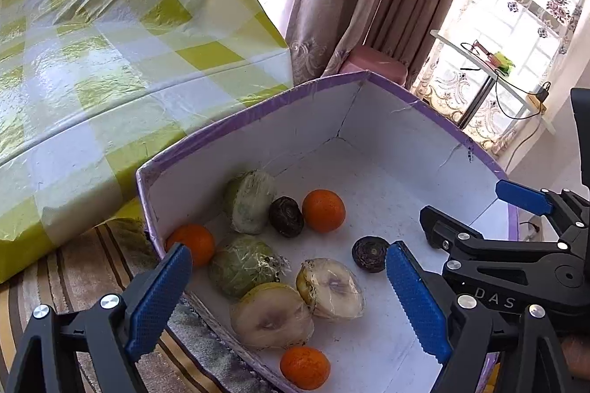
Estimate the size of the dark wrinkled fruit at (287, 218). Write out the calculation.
Actual size ≈ 4.0 cm
Edges: (275, 200), (298, 234)
Size in pixels = √((298 - 275)² + (234 - 200)²) = 41 px
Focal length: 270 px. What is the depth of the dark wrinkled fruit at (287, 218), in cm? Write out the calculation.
Depth = focal length · actual size / size in pixels = 270 · 4.0 / 41 = 26.3 cm
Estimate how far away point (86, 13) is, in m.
0.27
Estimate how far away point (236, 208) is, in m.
0.23
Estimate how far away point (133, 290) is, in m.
0.07
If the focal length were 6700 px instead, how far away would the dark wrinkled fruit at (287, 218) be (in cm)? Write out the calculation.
Depth = focal length · actual size / size in pixels = 6700 · 4.0 / 41 = 653.7 cm
